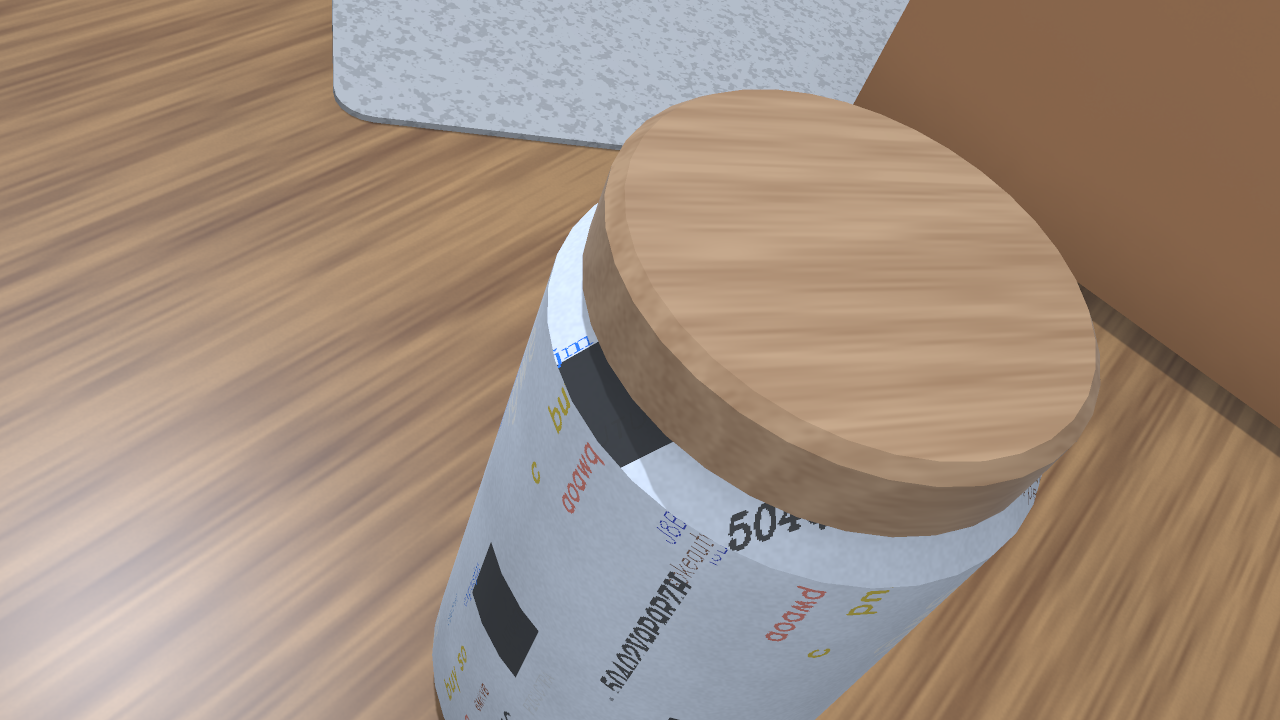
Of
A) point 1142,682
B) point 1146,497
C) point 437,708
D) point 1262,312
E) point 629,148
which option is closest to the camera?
point 629,148

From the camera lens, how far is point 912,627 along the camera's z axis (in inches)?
5.91

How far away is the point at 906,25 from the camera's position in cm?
36.8

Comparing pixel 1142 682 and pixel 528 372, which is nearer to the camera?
pixel 528 372

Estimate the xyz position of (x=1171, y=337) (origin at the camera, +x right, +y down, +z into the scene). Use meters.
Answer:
(0.182, -0.008, 0.362)

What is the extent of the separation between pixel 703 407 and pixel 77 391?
0.582 feet

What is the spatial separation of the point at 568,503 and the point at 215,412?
13.5 centimetres

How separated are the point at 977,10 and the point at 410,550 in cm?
25.4

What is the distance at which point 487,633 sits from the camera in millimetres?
177

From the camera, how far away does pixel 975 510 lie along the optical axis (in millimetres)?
125

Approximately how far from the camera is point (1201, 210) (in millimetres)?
337

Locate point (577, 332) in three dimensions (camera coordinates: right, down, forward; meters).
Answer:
(-0.008, -0.004, 0.136)

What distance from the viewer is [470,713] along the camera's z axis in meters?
0.194

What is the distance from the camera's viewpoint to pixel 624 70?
375mm

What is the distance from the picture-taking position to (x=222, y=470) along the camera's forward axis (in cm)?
23.4

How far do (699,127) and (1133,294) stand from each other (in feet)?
0.896

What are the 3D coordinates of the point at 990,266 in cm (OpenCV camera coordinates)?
(4.7, -1.3, 14.2)

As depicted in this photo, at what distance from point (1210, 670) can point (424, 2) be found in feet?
1.038

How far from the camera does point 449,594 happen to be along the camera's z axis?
0.202 metres

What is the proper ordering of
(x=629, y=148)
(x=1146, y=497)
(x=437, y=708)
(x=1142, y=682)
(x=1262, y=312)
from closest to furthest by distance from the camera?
(x=629, y=148)
(x=437, y=708)
(x=1142, y=682)
(x=1146, y=497)
(x=1262, y=312)

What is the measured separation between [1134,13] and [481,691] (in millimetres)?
277

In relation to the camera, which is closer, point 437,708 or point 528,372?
point 528,372
